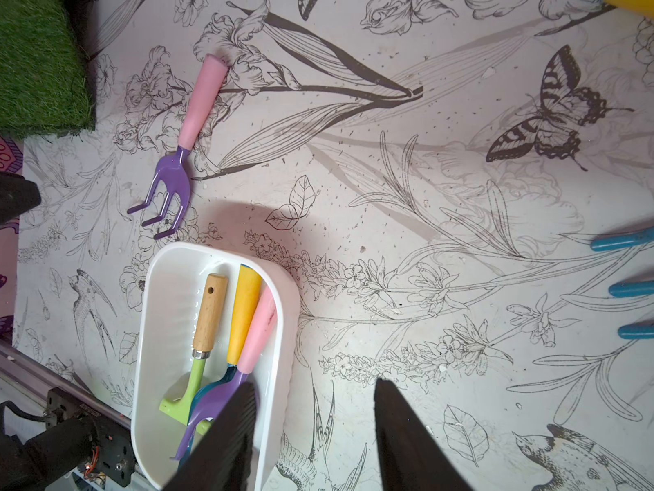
Point 422,58 sits 25 cm from the camera.
Point 296,223 sits 29 cm from the camera.
Point 3,190 sits 16 cm from the camera.
Point 322,258 sits 29 cm from the camera.
Point 456,156 sits 24 cm from the camera.
Point 350,367 sits 28 cm from the camera.
From the viewpoint of this photo, point 432,50 is 25 cm away.
